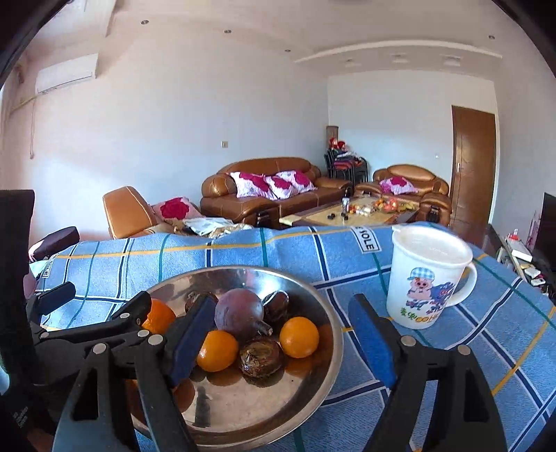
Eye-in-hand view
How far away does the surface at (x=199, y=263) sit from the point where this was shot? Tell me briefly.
The depth is 0.28m.
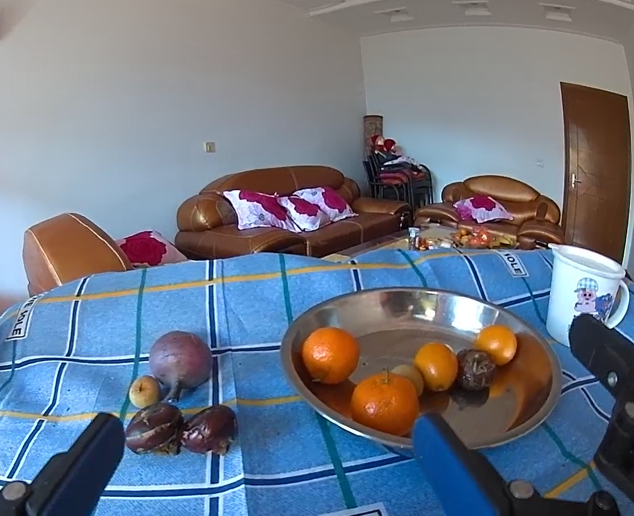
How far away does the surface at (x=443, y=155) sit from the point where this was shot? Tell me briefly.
The depth is 4.00m.
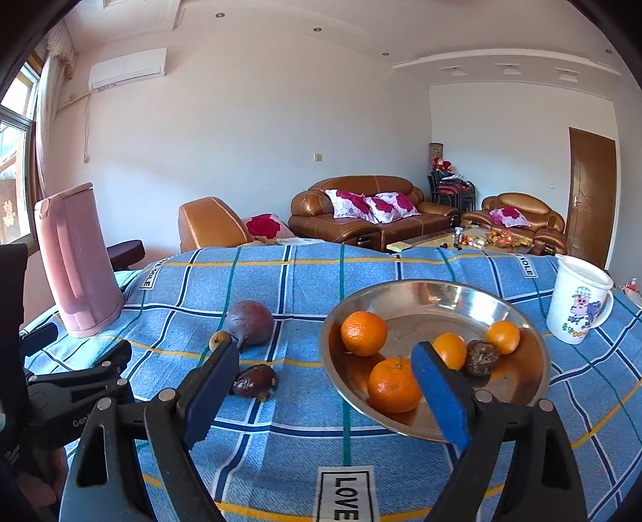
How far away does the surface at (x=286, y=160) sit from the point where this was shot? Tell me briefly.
The depth is 2.48m.
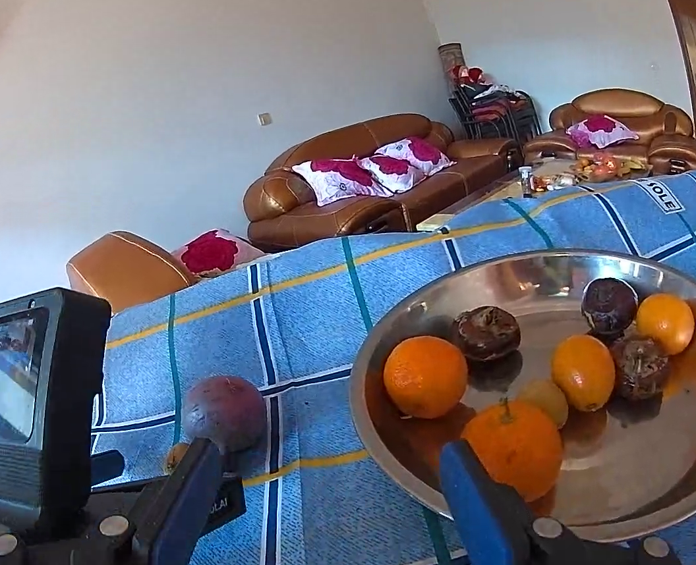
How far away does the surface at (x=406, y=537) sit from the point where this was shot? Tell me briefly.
The depth is 0.15m.
